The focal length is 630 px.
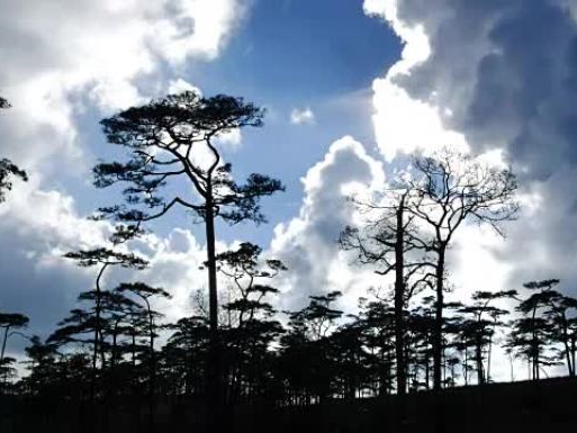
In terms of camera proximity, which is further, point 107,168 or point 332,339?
point 332,339

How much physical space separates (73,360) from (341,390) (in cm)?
2598

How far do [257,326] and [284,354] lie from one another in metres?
3.88

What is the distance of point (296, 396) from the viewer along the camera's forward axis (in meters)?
48.5

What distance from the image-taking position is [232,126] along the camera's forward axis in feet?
69.1

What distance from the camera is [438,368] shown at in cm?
2030

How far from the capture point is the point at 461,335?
166ft

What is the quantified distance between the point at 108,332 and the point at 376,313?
17732mm

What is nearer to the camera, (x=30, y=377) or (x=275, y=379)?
(x=275, y=379)

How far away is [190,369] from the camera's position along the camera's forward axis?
54457mm

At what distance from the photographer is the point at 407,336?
41.6 m

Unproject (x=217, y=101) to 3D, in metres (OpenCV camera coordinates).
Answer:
(-2.26, -3.65, 20.15)

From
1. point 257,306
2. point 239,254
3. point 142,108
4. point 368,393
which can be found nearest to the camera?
point 142,108

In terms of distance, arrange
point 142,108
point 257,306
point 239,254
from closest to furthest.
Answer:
point 142,108, point 239,254, point 257,306

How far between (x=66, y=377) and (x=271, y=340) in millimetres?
29337

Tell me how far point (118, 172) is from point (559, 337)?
4146 cm

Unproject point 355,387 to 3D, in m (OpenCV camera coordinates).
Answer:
(5.63, 14.28, 53.16)

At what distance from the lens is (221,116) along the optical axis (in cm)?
2054

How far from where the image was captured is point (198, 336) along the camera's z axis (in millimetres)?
44103

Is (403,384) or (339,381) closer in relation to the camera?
(403,384)

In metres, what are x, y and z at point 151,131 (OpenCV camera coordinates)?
(-4.51, -2.81, 20.73)

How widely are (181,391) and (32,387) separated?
15380mm

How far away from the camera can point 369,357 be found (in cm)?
4786
